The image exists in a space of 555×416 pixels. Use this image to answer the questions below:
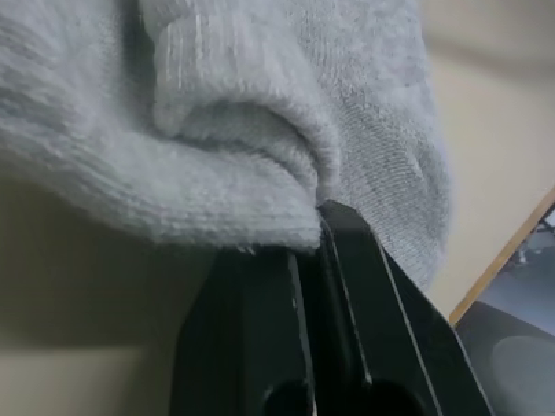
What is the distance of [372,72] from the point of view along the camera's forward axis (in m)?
0.12

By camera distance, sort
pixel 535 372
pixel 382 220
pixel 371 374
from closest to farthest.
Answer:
1. pixel 371 374
2. pixel 382 220
3. pixel 535 372

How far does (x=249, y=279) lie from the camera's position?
6.5 cm

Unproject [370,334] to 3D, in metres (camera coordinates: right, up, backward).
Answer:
(0.010, -0.014, -0.064)

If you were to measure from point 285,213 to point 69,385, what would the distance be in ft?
0.14

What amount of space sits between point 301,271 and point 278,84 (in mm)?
25

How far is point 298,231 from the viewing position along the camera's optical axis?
7.0 cm

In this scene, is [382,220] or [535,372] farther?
[535,372]

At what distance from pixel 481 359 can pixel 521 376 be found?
0.02 meters

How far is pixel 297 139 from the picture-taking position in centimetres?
7.5

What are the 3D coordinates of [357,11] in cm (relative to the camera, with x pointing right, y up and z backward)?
(1.9, 4.6, -12.4)

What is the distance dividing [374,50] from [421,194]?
0.03 metres

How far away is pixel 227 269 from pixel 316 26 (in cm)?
6.7

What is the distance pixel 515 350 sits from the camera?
1.184ft

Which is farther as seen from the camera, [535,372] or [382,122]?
[535,372]

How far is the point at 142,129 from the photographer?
0.07 m

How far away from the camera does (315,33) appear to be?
4.42 inches

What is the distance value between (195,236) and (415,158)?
65mm

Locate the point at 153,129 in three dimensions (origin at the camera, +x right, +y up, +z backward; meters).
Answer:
(-0.016, 0.010, -0.067)

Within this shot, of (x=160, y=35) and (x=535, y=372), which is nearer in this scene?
(x=160, y=35)

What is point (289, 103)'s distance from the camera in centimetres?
7.0

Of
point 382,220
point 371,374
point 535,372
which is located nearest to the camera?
point 371,374

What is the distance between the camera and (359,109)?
4.39 inches
